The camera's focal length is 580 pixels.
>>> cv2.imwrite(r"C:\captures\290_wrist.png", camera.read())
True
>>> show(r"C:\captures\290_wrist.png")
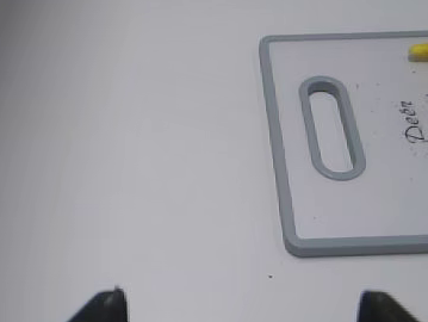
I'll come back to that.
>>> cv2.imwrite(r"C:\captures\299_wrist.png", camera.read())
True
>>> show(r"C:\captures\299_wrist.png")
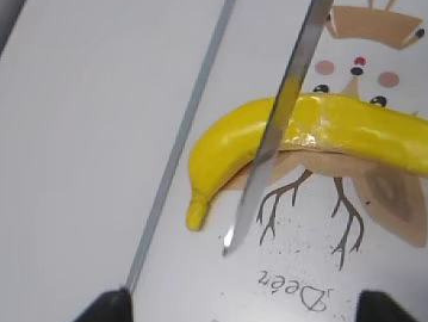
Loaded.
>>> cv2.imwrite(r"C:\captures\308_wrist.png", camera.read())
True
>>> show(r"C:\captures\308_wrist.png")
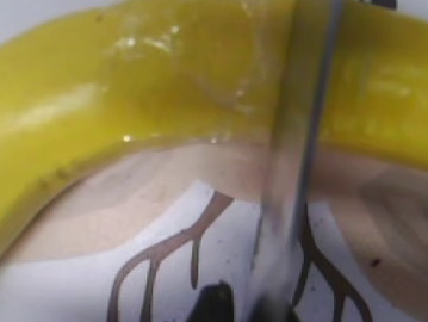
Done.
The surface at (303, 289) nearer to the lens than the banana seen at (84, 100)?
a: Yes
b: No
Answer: b: No
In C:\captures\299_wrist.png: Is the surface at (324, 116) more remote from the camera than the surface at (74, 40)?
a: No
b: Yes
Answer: a: No
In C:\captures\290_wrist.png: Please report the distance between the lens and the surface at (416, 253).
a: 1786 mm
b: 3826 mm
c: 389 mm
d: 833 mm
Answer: c: 389 mm
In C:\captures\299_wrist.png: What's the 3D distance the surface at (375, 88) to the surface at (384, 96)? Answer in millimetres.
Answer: 8 mm
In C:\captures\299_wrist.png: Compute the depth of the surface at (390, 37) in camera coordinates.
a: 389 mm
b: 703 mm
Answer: a: 389 mm
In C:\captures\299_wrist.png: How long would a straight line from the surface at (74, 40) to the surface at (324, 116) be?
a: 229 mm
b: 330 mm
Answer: a: 229 mm
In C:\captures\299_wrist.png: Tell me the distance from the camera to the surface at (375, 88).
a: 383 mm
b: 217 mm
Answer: a: 383 mm
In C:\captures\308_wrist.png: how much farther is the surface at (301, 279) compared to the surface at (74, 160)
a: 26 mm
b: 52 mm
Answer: a: 26 mm
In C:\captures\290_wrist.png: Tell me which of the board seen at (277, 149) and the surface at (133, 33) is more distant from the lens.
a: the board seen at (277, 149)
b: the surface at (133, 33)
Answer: b: the surface at (133, 33)
